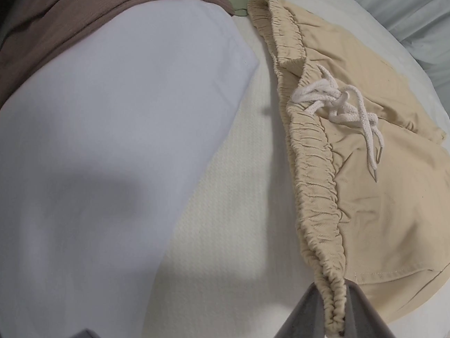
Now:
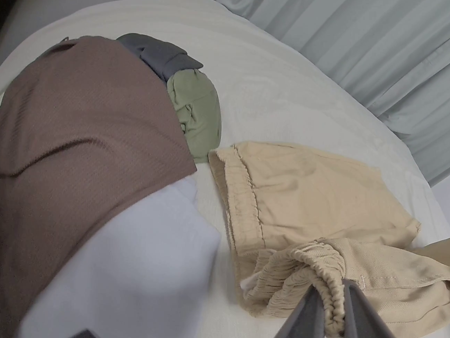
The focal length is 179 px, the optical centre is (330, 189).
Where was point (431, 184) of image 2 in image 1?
out of view
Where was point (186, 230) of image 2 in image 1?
[228, 35]
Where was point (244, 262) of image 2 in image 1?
[286, 82]
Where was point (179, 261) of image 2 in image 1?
[218, 51]
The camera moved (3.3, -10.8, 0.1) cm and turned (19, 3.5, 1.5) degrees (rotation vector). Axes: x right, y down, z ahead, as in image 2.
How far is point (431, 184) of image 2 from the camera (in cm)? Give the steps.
Same point in image 1: out of view, so can't triangulate
Estimated depth ~ 202.5 cm
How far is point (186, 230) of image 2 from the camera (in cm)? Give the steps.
Same point in image 1: (228, 35)
Lens distortion: too large to triangulate
Estimated depth ~ 12.0 cm
